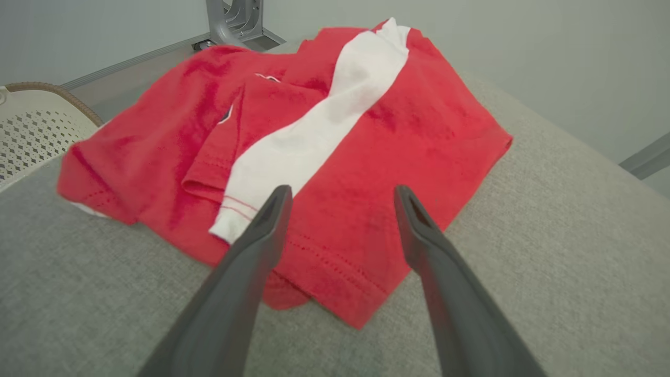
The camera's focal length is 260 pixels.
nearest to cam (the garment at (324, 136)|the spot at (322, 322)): The spot at (322, 322)
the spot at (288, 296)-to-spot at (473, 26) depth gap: 395 millimetres
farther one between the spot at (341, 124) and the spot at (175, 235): The spot at (341, 124)
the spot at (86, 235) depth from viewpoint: 117 millimetres
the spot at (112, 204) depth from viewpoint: 118 millimetres
